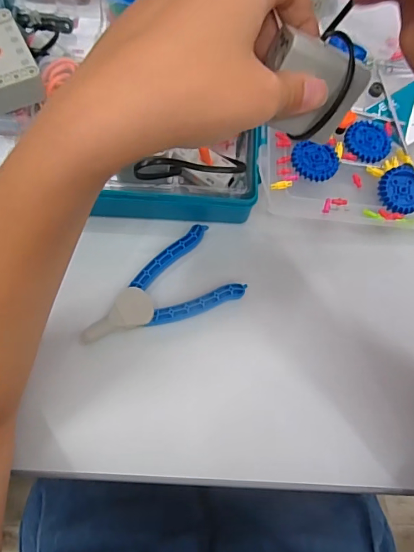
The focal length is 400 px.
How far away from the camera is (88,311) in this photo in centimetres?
32.6

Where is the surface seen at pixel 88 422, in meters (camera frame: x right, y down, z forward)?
(-0.093, 0.115, 0.298)

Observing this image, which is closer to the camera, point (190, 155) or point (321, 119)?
point (321, 119)

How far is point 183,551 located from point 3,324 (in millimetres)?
312

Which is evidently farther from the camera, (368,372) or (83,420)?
(368,372)

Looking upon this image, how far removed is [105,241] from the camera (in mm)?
335

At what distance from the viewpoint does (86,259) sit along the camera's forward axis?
32.5 centimetres

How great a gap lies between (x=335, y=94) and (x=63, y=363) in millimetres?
257

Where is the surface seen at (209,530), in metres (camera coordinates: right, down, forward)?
(0.002, 0.281, 0.419)

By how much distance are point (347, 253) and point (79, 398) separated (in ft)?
0.836

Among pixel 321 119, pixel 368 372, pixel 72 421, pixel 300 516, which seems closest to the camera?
pixel 321 119

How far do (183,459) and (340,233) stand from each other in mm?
234

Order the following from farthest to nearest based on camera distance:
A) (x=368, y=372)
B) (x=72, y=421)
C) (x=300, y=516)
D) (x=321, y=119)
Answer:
(x=300, y=516)
(x=368, y=372)
(x=72, y=421)
(x=321, y=119)

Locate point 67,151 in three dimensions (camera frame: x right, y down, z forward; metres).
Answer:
(-0.054, -0.047, 0.157)

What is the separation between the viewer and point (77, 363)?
0.310m

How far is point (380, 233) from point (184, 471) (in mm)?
262

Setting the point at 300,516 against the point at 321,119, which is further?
the point at 300,516

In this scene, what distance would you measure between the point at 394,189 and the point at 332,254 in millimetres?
70

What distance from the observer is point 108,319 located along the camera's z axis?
311mm

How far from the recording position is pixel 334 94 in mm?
230

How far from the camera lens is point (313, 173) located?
1.154ft

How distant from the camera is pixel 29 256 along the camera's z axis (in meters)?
0.182

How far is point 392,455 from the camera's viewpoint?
302 millimetres
